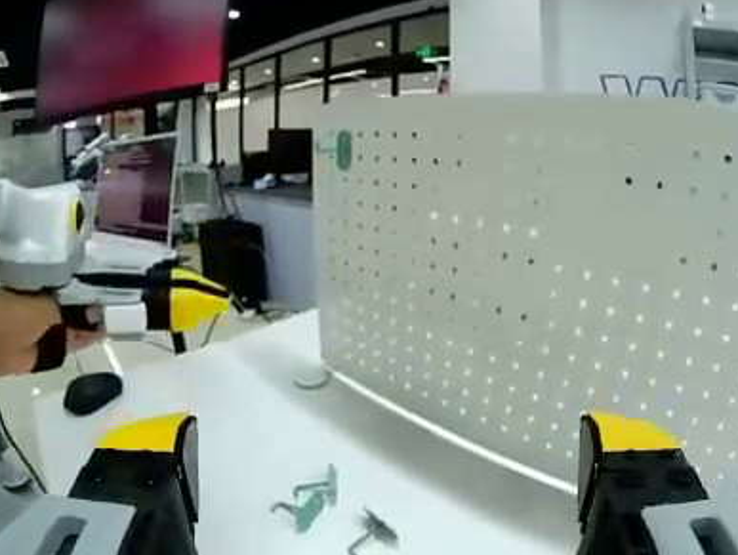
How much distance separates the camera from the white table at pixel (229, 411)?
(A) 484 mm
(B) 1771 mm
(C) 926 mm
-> A
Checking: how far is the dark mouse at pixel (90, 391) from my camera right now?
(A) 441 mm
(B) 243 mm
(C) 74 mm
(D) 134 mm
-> A
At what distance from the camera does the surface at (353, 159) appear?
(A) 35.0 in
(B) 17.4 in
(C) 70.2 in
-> B
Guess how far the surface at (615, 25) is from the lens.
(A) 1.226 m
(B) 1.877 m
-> B
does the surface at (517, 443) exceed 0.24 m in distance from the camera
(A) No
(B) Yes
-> B
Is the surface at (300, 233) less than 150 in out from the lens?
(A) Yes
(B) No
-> A
